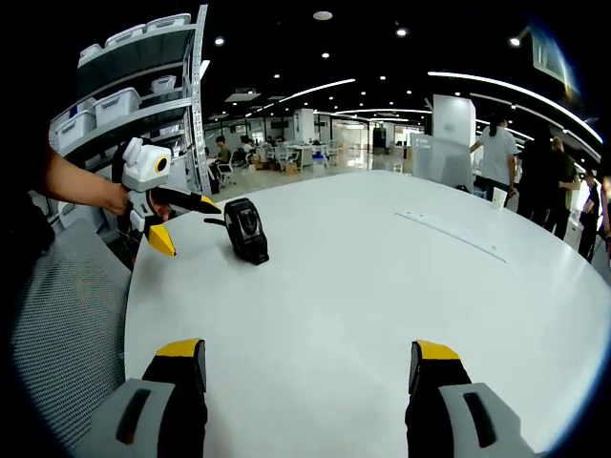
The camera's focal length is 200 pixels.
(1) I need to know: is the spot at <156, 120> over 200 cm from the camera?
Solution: no
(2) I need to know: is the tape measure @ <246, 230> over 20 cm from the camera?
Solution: yes
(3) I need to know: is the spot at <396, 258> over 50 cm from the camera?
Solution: no
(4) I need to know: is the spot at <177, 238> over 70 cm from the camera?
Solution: no
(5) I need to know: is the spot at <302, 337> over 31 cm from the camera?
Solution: no
